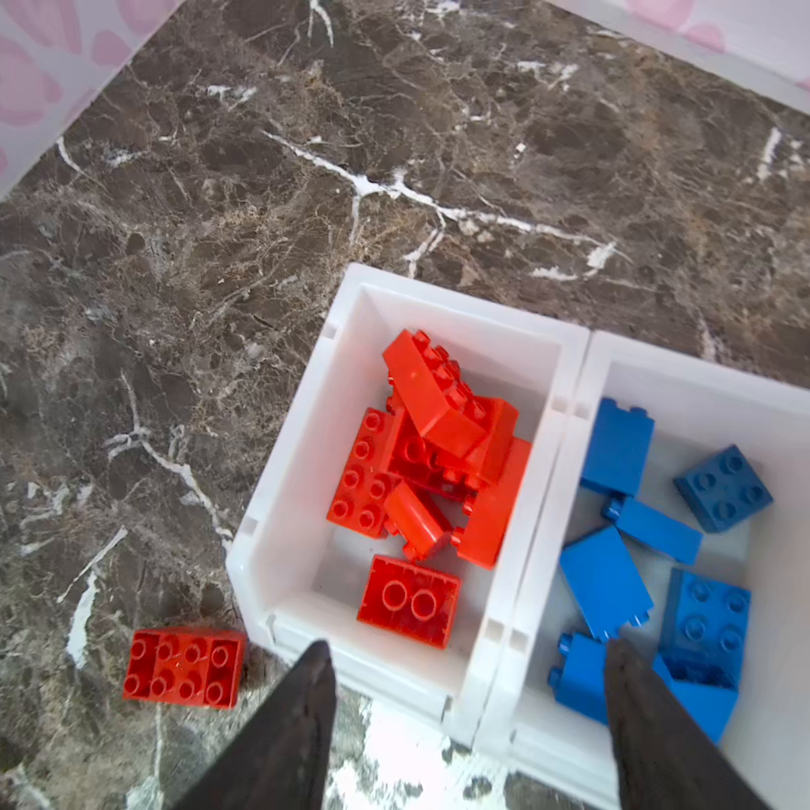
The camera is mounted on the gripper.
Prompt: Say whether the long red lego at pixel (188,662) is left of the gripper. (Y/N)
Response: Y

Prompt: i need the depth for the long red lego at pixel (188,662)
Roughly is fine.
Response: approximately 24 cm

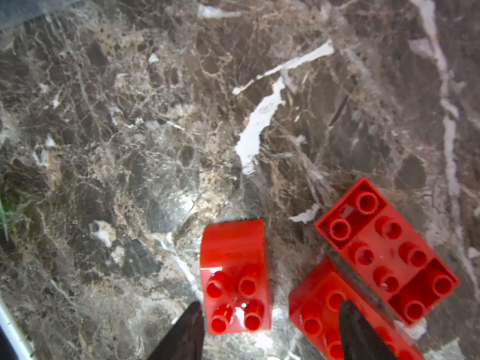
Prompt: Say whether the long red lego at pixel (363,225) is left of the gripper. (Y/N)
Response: N

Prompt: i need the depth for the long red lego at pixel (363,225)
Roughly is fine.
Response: approximately 11 cm

